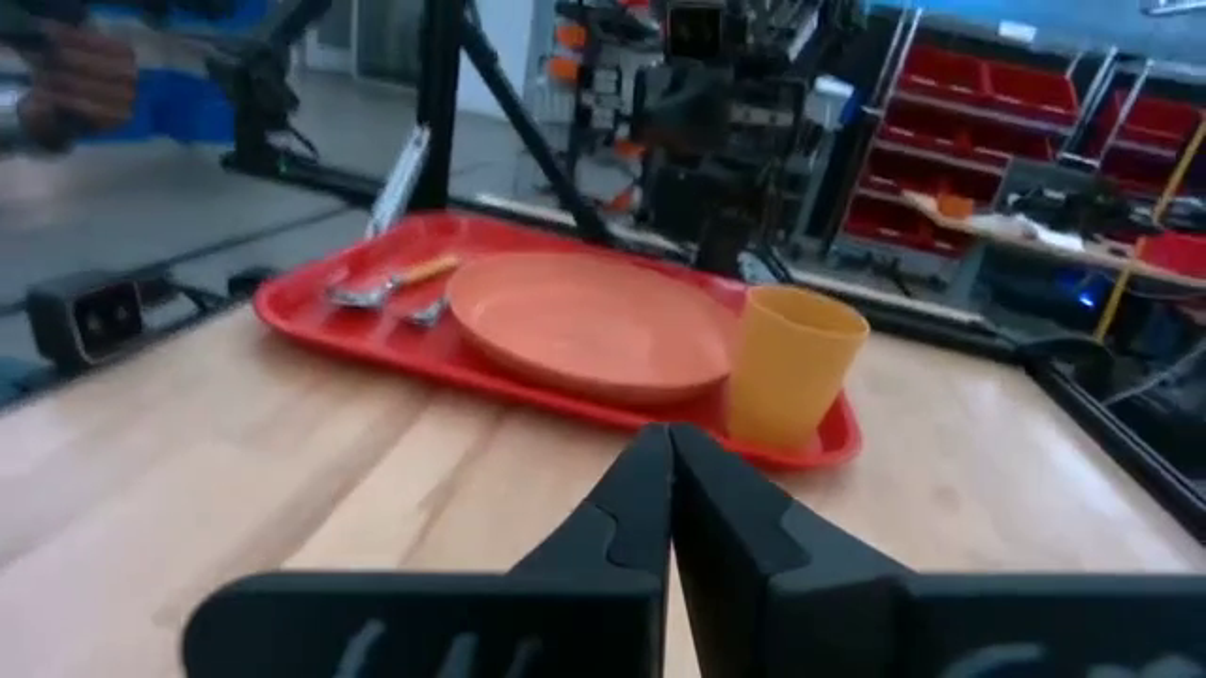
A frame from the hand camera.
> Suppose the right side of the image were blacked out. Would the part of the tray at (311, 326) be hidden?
no
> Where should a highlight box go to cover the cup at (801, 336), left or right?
right
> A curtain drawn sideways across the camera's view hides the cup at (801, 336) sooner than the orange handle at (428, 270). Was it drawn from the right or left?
right
